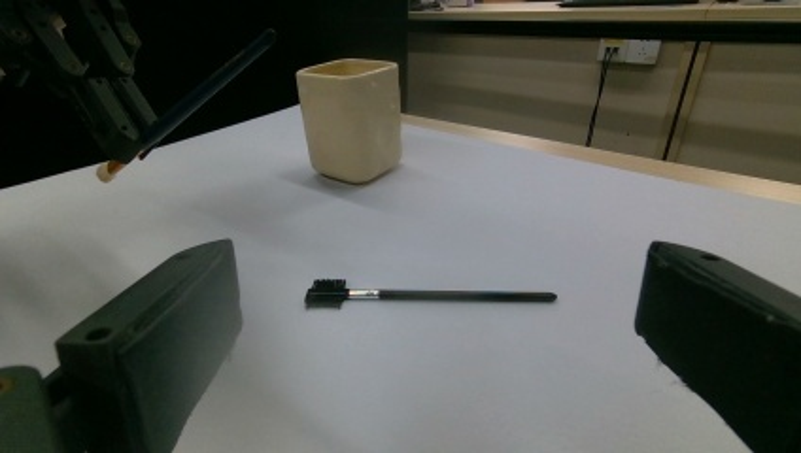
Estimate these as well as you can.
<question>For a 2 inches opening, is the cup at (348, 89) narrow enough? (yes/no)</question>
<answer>no</answer>
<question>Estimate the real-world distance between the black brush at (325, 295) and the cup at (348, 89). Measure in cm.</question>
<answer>The Euclidean distance from the black brush at (325, 295) to the cup at (348, 89) measures 19.5 centimeters.</answer>
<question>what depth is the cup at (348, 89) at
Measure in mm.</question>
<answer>The cup at (348, 89) lies at roughly 371 millimeters from the camera.</answer>
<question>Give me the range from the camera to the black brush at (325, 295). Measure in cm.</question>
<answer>The black brush at (325, 295) sits 27.4 centimeters from the camera.</answer>
